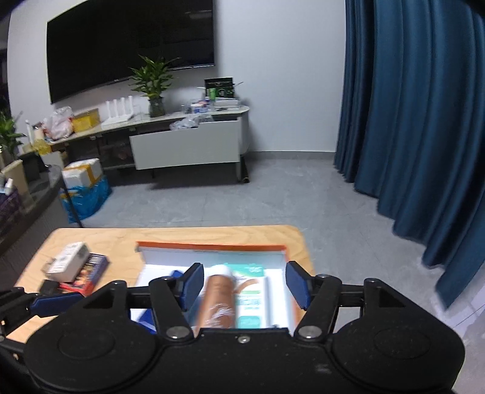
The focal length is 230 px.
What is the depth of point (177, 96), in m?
1.421
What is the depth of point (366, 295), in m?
0.075
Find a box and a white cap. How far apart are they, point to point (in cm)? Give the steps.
Box: at (83, 173), depth ~ 107.3 cm
White cap: at (216, 270), depth ~ 25.9 cm
Offset in the image plane ~ 95.7 cm
Depth offset = 107.3 - 25.9 = 81.4 cm
Distance = sqrt(offset in the image plane**2 + depth offset**2) = sqrt(95.7**2 + 81.4**2) = 125.6 cm
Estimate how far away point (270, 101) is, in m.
1.474
